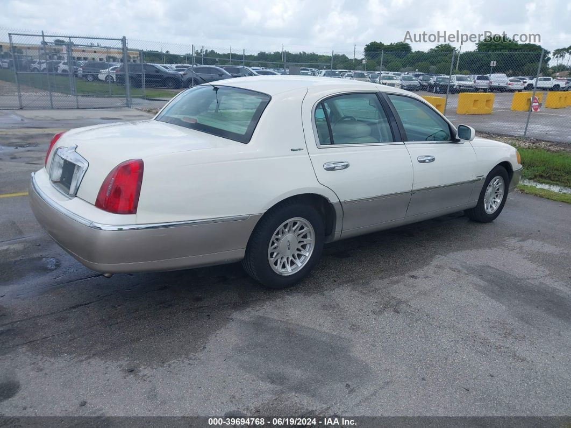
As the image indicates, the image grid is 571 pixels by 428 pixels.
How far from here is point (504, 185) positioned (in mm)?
6105

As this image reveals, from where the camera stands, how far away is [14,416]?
99.3 inches

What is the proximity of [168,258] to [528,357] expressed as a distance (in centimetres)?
247

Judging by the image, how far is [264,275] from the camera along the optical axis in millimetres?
3869

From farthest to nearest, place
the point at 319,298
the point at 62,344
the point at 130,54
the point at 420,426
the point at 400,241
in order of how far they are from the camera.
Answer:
the point at 130,54
the point at 400,241
the point at 319,298
the point at 62,344
the point at 420,426

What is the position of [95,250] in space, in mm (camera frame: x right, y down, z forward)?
(-1199, 227, 3160)

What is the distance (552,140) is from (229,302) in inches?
485

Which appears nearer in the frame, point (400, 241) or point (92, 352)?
point (92, 352)

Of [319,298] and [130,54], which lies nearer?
[319,298]

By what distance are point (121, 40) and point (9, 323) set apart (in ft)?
49.9

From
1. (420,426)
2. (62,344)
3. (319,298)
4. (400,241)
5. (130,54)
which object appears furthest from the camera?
(130,54)

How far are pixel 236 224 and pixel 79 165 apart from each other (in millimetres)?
1174

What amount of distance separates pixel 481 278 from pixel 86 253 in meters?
3.31

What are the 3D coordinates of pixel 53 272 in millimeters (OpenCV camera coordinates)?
(-1929, 483, 4164)

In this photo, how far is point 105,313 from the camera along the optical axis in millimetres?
3549

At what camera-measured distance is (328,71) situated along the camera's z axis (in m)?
23.8

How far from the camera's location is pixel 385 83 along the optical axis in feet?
74.0

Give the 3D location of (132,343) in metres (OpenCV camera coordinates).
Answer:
(-0.98, 0.83, 3.21)

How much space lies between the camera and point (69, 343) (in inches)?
125

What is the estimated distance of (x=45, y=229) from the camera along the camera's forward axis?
12.1 feet

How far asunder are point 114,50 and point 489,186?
51.0ft

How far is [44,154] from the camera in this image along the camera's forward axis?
8812mm
